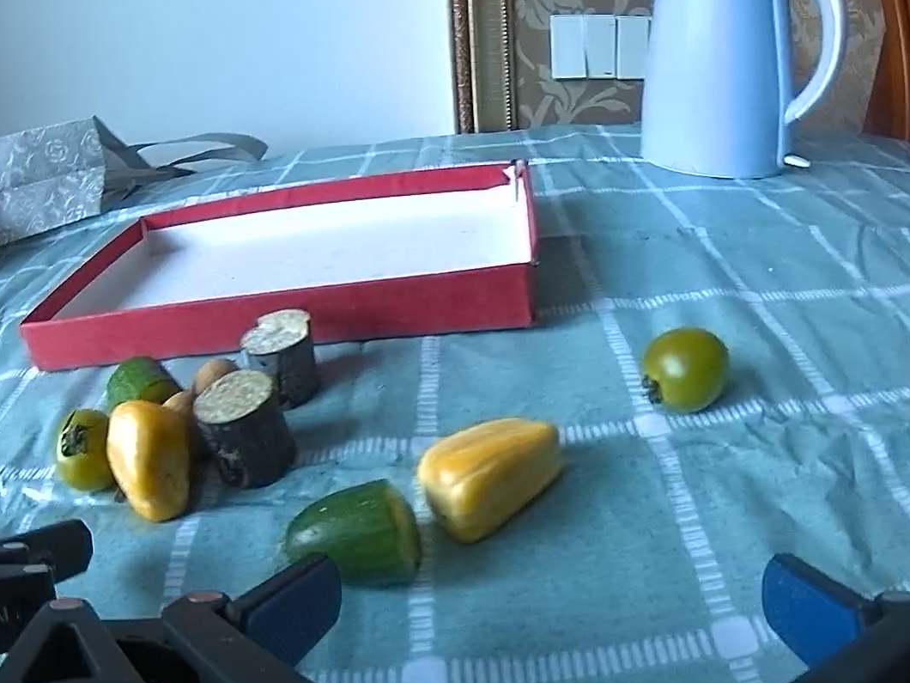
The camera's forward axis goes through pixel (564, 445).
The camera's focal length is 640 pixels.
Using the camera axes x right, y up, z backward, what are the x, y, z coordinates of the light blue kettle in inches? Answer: (6.1, 10.6, -20.8)
